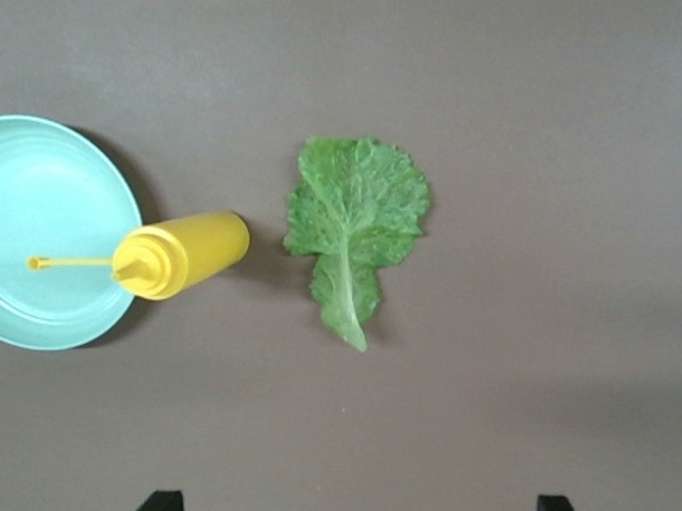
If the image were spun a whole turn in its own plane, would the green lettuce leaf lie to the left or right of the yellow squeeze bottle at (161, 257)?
right
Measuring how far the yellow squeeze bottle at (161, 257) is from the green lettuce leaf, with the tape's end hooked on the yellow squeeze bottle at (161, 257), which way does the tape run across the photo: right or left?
right
